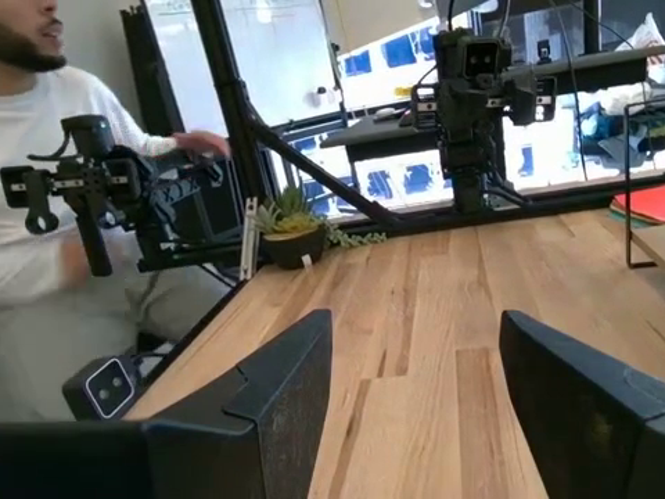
Input: Estimate the distance from the camera to the spot at 444,137.
Output: around 68.4 cm
Input: Please tell me the depth of the spot at 194,412 as seen from the camera.
Output: around 6.2 cm
Input: closer one? the spot at 111,54 / the spot at 160,379
Output: the spot at 160,379
Input: Relative to the camera, is the spot at 603,270 nearer than the spot at 471,344? (yes/no)
Output: no
Input: the depth at the spot at 615,305?
Output: around 41.9 cm
Input: Estimate how far the spot at 603,270 lies from the spot at 615,305 in the physical scene.
Output: around 8.4 cm
